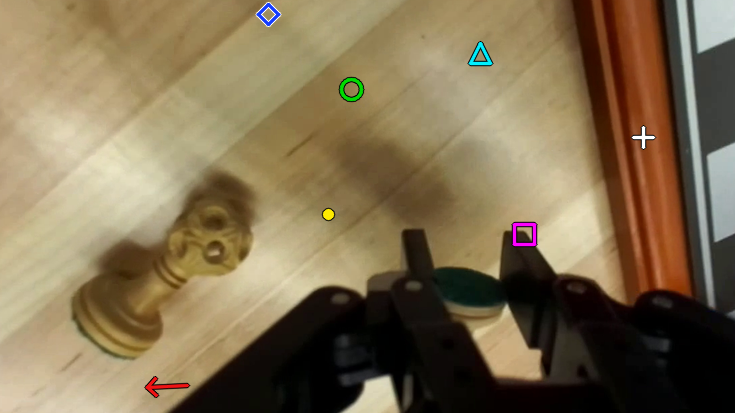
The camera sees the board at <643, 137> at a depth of 17.6 cm.
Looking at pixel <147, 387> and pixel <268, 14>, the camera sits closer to pixel <268, 14>.
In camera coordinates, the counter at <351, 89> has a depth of 17.0 cm.
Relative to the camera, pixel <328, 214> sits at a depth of 18.3 cm.
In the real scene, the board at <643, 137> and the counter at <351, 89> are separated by 10.6 cm, point to point.
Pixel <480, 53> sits 17.3 cm from the camera.
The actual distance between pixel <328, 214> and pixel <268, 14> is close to 7.1 cm.
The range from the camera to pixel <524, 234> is 16.1 cm.
